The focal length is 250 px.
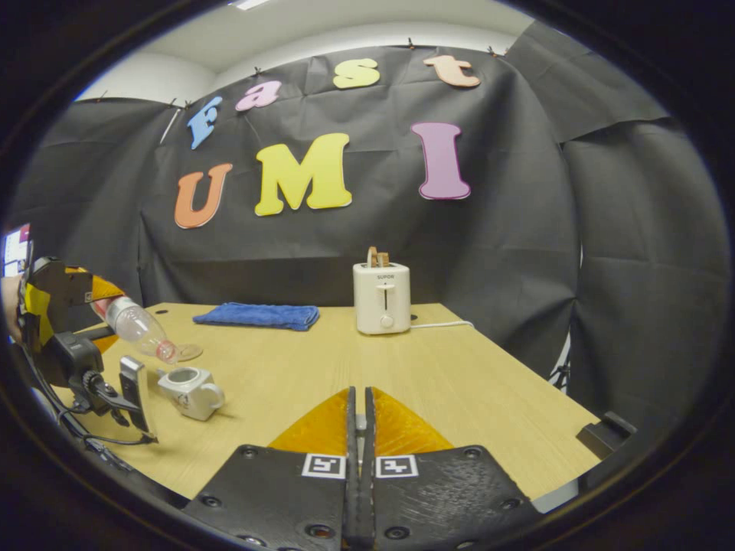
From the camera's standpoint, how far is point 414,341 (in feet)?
1.69

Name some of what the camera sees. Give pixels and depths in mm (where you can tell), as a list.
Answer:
- teapot [190, 390]: 193 mm
- wooden table [454, 383]: 318 mm
- folded blue cloth [257, 314]: 666 mm
- tilted bottle [136, 325]
- white toaster [381, 298]: 562 mm
- coaster [190, 352]: 417 mm

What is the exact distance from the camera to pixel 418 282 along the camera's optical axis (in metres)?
0.81

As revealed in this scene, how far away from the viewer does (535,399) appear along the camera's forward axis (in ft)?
0.77

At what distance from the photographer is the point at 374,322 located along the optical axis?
568 millimetres

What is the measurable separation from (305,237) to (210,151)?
0.78m

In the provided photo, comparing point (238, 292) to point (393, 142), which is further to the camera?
point (238, 292)

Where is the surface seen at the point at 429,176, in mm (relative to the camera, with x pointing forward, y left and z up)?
(724, -196, 357)

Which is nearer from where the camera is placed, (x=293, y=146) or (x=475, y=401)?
(x=475, y=401)

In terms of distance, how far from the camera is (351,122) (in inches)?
30.57

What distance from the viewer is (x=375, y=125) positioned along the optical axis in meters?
0.76

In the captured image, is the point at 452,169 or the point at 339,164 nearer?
the point at 452,169

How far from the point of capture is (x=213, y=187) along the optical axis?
909 mm

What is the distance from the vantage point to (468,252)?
0.76m

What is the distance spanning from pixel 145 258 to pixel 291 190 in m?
0.97

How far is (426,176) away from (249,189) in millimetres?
666

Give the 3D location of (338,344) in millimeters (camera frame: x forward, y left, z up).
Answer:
(513, 62, -165)

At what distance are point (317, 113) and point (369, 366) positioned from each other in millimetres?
1024
